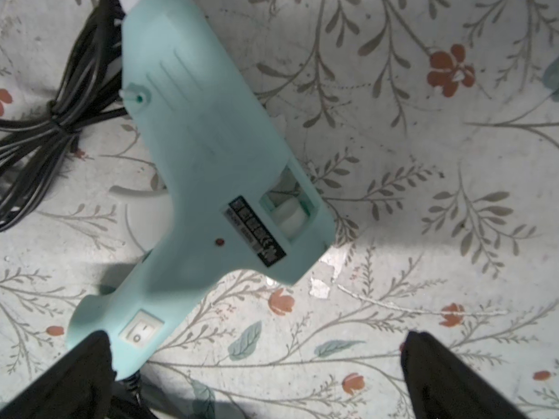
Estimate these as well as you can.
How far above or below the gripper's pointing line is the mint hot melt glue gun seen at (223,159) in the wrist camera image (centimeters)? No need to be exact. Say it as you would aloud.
Up: five centimetres.
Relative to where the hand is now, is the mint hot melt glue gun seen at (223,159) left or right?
Left.
